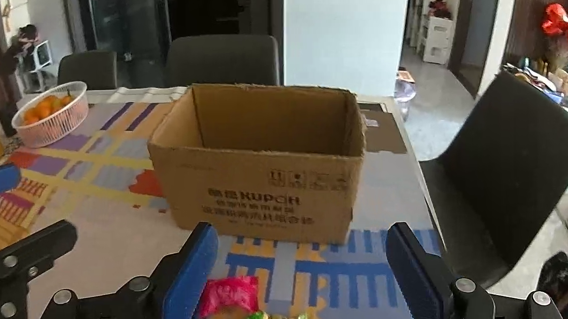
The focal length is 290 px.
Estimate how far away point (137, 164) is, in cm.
48.8
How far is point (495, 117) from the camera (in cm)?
65.2
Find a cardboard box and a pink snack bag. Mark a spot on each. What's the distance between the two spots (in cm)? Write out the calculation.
Cardboard box: pixel (256, 161), depth ≈ 28.0 cm
Pink snack bag: pixel (239, 291), depth ≈ 27.8 cm
Gap in the image plane ≈ 14.2 cm
Depth gap = 28.0 − 27.8 = 0.2 cm
Distance = √(gap in the image plane² + depth gap²) = √(14.2² + 0.2²) = 14.2 cm
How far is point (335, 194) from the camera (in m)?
0.300
